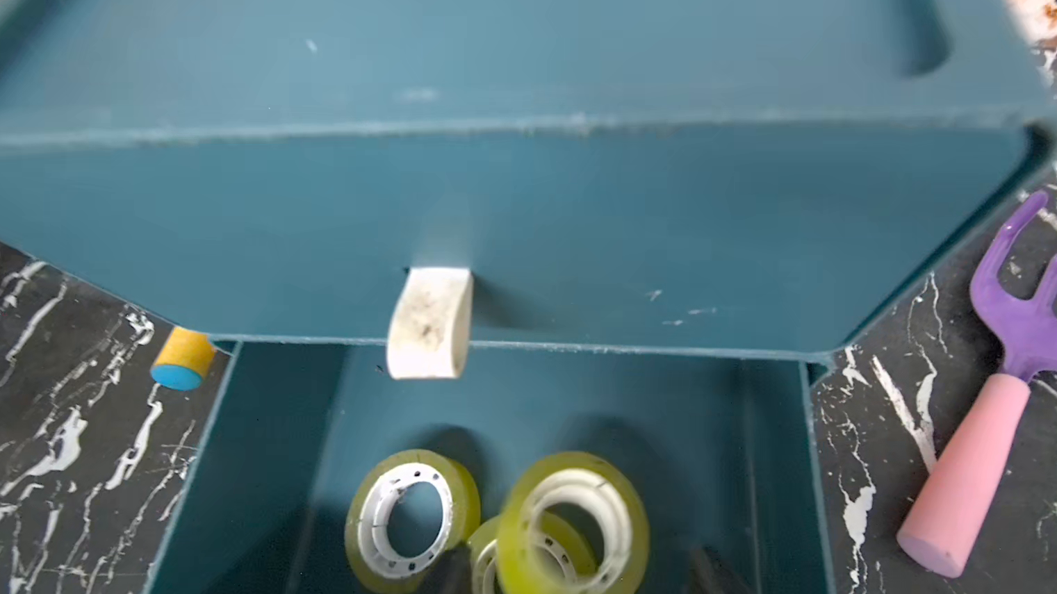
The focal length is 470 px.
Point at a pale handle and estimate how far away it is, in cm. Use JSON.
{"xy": [941, 529], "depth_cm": 21.1}
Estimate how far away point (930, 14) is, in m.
0.065
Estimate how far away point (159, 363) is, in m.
0.282
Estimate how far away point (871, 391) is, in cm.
26.2
